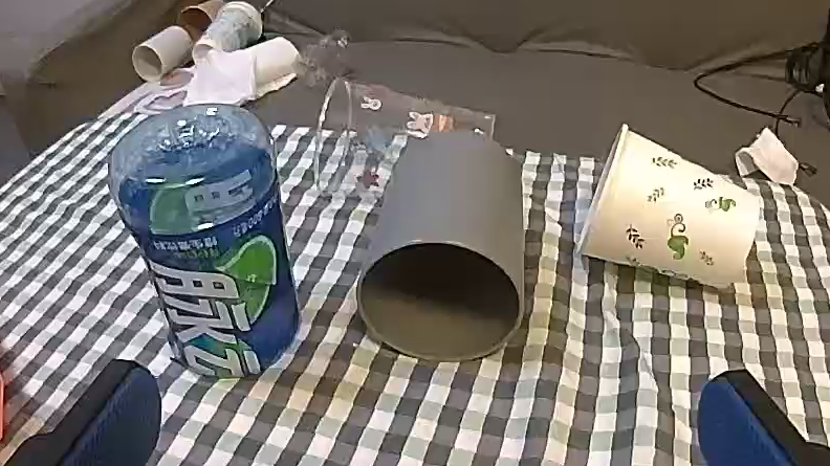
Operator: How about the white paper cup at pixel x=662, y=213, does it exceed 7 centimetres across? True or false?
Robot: false
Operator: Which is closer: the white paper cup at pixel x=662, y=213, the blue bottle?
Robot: The blue bottle is closer.
